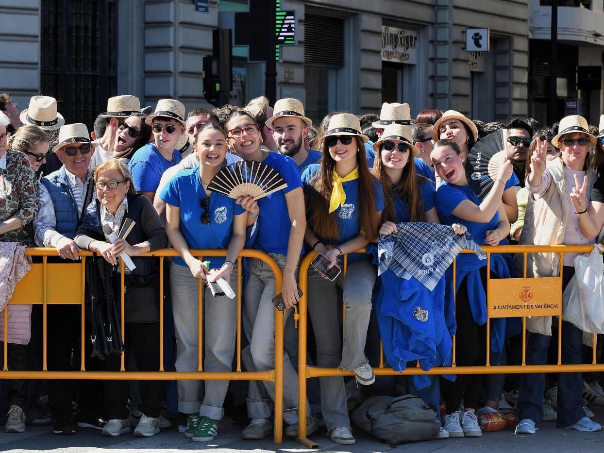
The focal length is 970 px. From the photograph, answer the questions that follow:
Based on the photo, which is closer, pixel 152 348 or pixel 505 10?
pixel 152 348

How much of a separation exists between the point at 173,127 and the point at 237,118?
1121mm

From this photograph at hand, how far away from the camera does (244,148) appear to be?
6.07 meters

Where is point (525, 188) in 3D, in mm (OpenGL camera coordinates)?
(1635, 277, -7063)

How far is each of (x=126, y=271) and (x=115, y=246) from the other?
242mm

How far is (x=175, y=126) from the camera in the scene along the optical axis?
7.13 meters

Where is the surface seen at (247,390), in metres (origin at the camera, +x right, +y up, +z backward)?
(-0.37, -1.13, -6.66)

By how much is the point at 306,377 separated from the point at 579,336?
1890 mm

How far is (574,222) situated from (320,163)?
1.77 metres

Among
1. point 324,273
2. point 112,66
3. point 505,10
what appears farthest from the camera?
point 505,10

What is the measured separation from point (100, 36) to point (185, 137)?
927cm

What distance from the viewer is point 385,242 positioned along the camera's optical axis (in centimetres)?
594

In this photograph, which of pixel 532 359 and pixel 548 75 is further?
pixel 548 75

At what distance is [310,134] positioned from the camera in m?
8.45

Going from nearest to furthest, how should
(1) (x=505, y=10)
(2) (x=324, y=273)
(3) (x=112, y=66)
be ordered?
(2) (x=324, y=273)
(3) (x=112, y=66)
(1) (x=505, y=10)

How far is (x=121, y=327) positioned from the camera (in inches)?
238

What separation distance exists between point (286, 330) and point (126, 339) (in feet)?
3.36

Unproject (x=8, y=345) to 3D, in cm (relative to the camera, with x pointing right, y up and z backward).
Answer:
(-188, -77, -619)

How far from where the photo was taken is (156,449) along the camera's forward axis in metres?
5.83

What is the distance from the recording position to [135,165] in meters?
6.93

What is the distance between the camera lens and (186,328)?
20.0ft

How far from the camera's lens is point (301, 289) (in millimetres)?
5965
